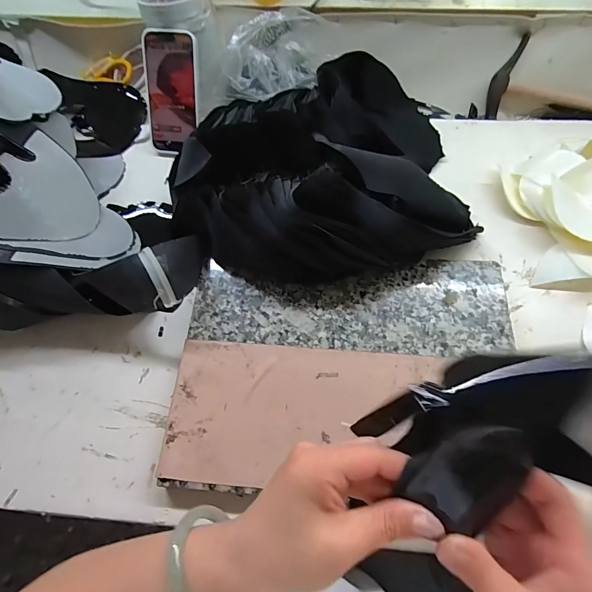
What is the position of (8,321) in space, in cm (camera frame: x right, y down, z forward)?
(-35.6, 3.2, 45.0)

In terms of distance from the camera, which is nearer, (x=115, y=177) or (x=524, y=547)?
(x=524, y=547)

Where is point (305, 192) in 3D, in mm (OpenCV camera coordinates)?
(10, -109, 380)

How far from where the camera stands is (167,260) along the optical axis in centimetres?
39.5

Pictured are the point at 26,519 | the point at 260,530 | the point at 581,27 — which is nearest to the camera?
the point at 260,530

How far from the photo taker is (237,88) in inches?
21.47

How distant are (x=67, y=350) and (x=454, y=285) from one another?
49.1cm

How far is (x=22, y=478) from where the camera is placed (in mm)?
398

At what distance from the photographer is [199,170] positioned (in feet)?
1.45

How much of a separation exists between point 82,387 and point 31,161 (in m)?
0.28

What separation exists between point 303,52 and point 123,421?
61.6cm

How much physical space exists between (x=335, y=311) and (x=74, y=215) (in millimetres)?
346

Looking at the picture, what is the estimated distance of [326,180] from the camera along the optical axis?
1.249ft

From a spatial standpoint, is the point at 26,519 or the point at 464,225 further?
the point at 26,519

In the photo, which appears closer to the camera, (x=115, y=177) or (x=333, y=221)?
(x=333, y=221)

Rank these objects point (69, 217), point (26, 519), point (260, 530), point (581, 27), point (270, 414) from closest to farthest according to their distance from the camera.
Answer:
1. point (260, 530)
2. point (270, 414)
3. point (69, 217)
4. point (581, 27)
5. point (26, 519)

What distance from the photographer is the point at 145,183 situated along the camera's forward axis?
0.59 meters

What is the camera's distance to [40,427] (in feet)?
1.38

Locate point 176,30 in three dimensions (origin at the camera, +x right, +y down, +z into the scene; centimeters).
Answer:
(-17.1, -37.9, 51.8)

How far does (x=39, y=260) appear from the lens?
16.17 inches

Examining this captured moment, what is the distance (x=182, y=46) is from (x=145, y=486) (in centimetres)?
58.1

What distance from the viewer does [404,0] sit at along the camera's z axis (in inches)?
23.00

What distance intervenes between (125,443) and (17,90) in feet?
1.50
